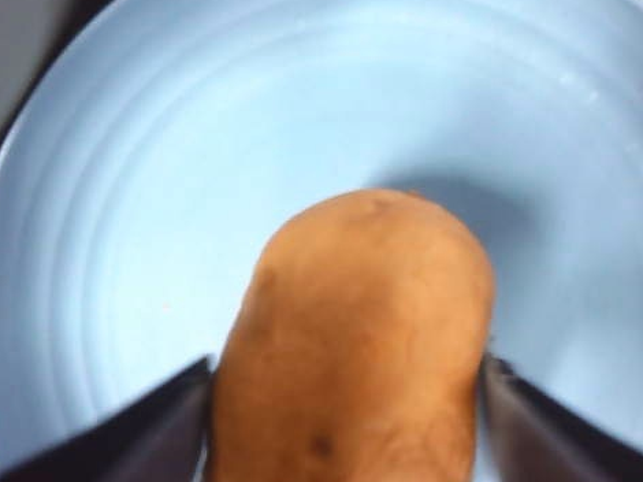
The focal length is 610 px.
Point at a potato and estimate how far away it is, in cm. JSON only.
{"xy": [342, 427], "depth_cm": 10.6}
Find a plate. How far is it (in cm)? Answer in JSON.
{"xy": [297, 65], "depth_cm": 16.7}
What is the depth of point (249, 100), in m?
0.168
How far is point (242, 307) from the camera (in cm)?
12.3
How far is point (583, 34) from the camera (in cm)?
14.4
